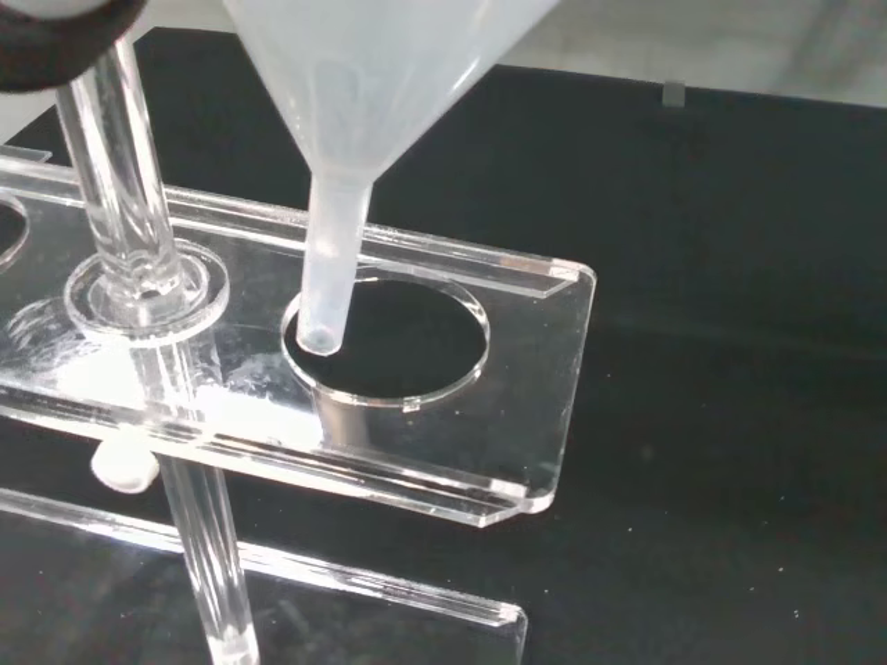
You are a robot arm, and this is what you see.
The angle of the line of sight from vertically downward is 49°.
